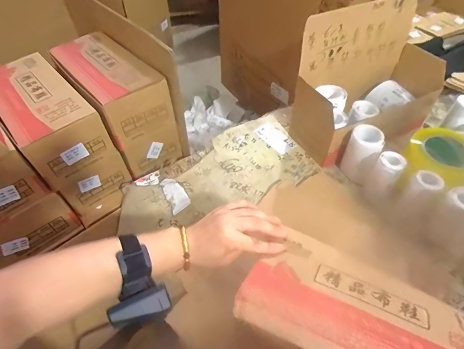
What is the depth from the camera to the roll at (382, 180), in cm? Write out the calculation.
Opposite edges: (398, 153), (368, 199)
True size parallel to the image plane: about 10.1 cm
Apparent size = sqrt((398 - 368)^2 + (199 - 153)^2) = 55 px
Focal length: about 300 px
Distance = focal length * true size / apparent size = 300 * 10.1 / 55 = 55.1 cm
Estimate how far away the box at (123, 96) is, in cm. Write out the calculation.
Opposite edges: (84, 35), (173, 162)
True size parallel to the image plane: about 35.5 cm
Apparent size = sqrt((173 - 84)^2 + (162 - 35)^2) = 155 px
Distance = focal length * true size / apparent size = 300 * 35.5 / 155 = 68.7 cm
